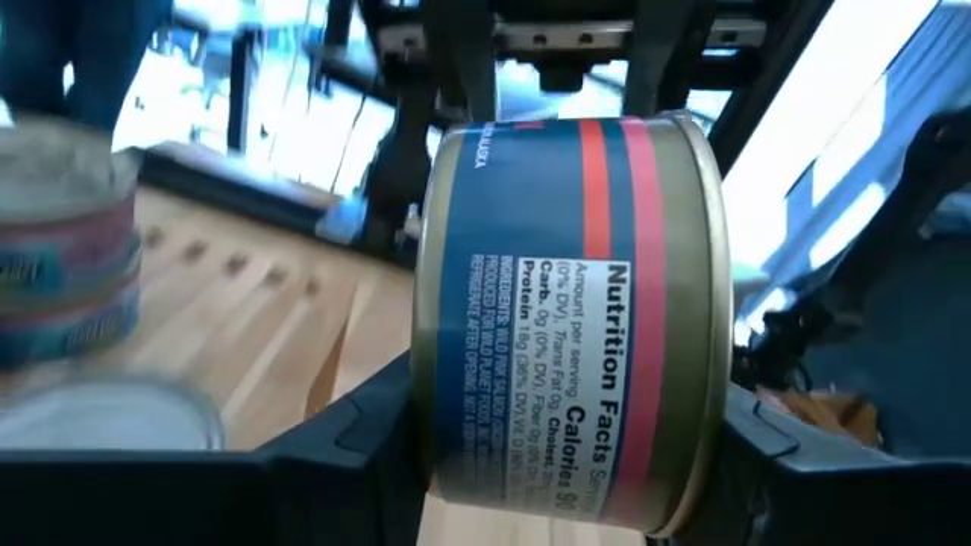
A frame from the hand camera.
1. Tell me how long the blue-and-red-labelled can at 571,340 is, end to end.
6.7 cm
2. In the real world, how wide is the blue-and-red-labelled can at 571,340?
4.4 cm
